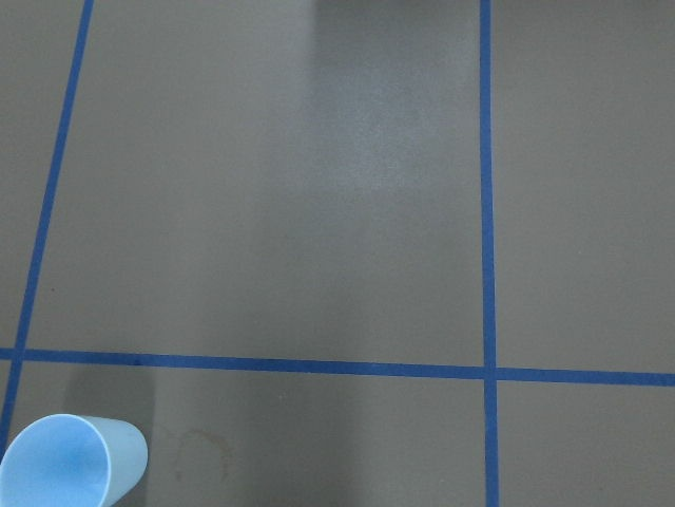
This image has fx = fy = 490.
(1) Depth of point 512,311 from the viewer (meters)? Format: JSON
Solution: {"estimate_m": 0.408}
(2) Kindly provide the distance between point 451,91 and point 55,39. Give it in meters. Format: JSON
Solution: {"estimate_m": 0.396}
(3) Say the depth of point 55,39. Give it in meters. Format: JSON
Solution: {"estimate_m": 0.486}
